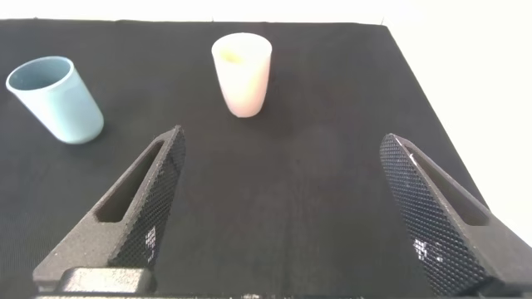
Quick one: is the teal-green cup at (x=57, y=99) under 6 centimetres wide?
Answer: no
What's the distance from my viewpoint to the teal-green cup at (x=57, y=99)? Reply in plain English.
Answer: It's 32.4 centimetres away.
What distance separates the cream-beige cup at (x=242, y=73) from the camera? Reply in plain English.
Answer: Close to 34.6 centimetres.
